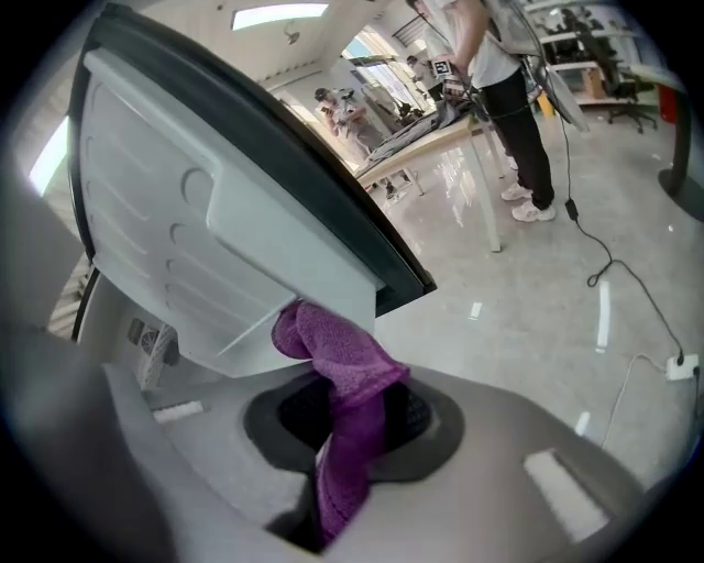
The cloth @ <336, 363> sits 8.1cm from the camera.
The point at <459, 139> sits 45.3cm from the camera.
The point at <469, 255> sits 88.6cm from the camera.
